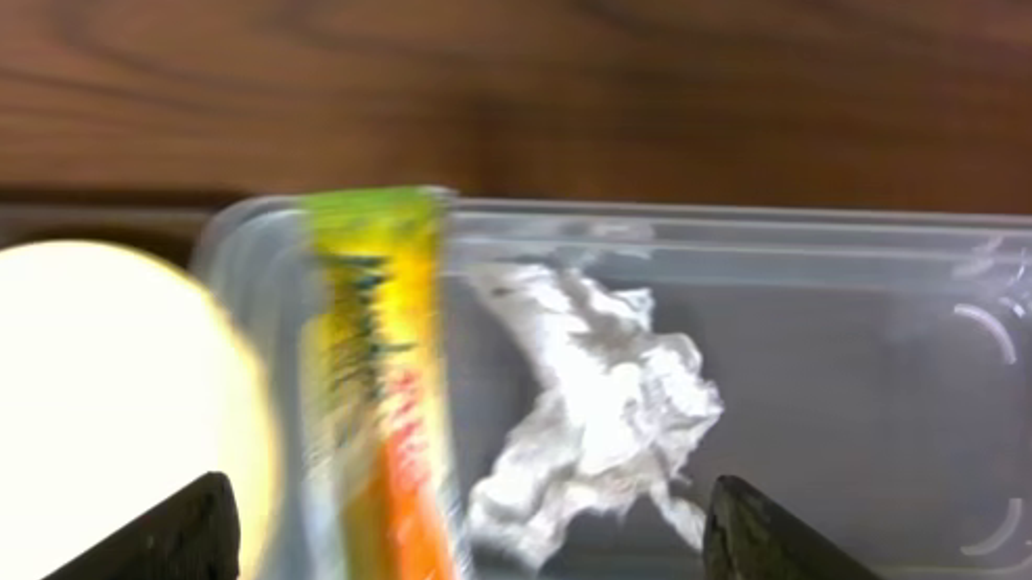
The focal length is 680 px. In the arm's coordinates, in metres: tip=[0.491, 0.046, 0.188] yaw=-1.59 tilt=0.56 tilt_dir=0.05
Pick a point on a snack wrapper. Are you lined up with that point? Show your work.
Snack wrapper: pixel (388, 539)
Where the gripper would land: (484, 432)
Error right in the picture ~ -0.023 m
Error up in the picture ~ -0.018 m
Picture right, in the arm's axes = (cos(yaw), sin(yaw)) = (cos(-1.59), sin(-1.59)) = (-0.019, -1.000)
Picture up, in the arm's axes = (-sin(yaw), cos(yaw)) = (1.000, -0.019)
Move = error right * picture right + error up * picture up = -0.023 * (-0.019, -1.000) + (-0.018) * (1.000, -0.019) = (-0.018, 0.023) m
Goal = tip + move = (0.491, 0.046) + (-0.018, 0.023) = (0.473, 0.069) m
Length of the move = sqrt((-0.018)**2 + 0.023**2) = 0.029 m
Lined up (within 0.02 m)? 0.029 >= 0.02, so no
